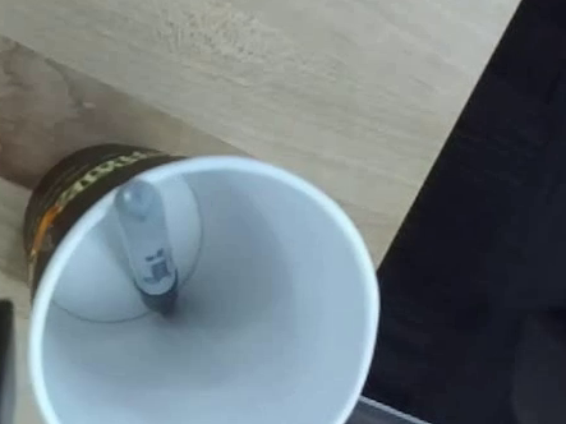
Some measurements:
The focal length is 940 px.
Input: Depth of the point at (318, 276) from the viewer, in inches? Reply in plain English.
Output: The distance between the lens and the point at (318, 276) is 10.0 inches.
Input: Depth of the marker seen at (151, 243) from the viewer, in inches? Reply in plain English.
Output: The distance between the lens and the marker seen at (151, 243) is 12.1 inches.
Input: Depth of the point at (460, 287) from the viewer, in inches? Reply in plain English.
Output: The distance between the lens and the point at (460, 287) is 56.9 inches.
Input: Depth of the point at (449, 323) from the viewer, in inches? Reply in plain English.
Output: The distance between the lens and the point at (449, 323) is 57.3 inches.
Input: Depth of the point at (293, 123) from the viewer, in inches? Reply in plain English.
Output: The distance between the lens and the point at (293, 123) is 13.4 inches.
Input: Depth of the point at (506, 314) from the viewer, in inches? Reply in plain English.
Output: The distance between the lens and the point at (506, 314) is 58.7 inches.
